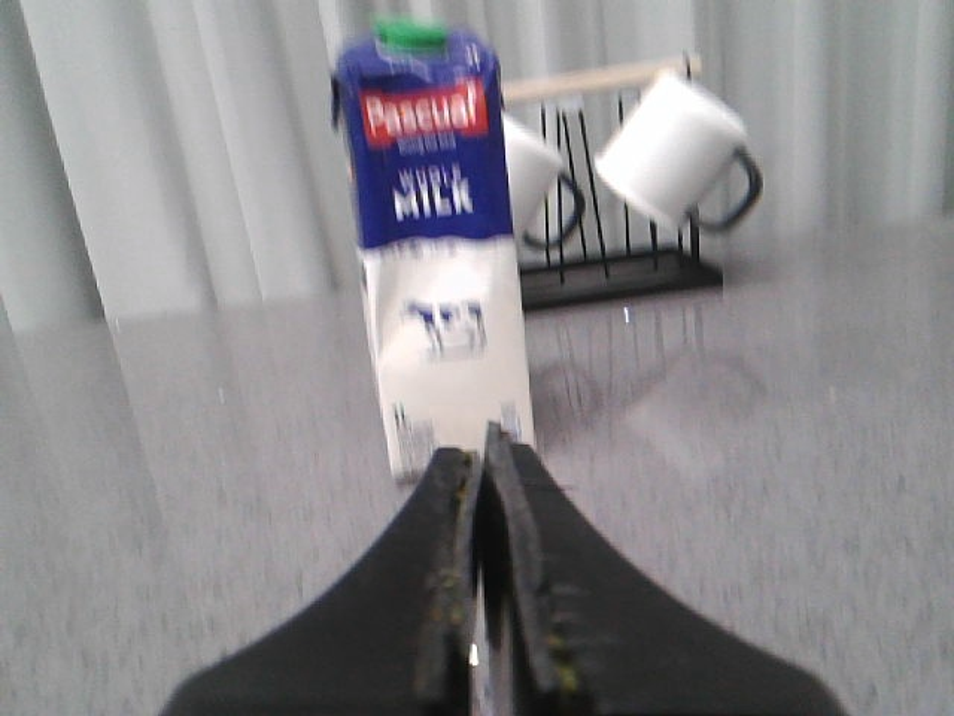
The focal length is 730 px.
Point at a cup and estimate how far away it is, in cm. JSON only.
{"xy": [677, 142], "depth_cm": 55.2}
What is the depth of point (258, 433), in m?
0.446
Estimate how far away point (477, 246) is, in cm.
33.6
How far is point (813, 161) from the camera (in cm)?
74.6
